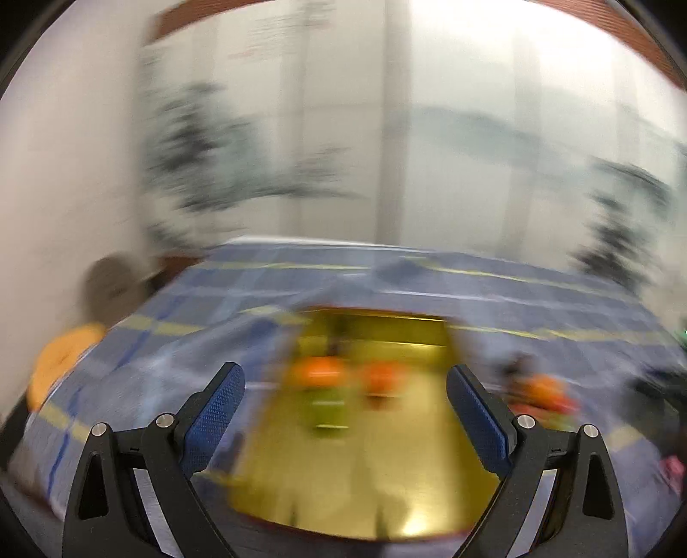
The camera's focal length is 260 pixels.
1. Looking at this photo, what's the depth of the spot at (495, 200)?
The distance between the lens and the spot at (495, 200) is 809 millimetres.
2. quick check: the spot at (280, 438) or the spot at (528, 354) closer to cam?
Looking at the spot at (280, 438) and the spot at (528, 354), the camera sits closer to the spot at (280, 438).
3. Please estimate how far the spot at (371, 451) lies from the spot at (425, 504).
As the crow flies, the spot at (371, 451) to the spot at (425, 504) is 67 millimetres.
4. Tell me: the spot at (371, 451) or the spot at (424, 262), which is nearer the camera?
Depth-wise, of the spot at (371, 451) and the spot at (424, 262), the nearer is the spot at (371, 451).
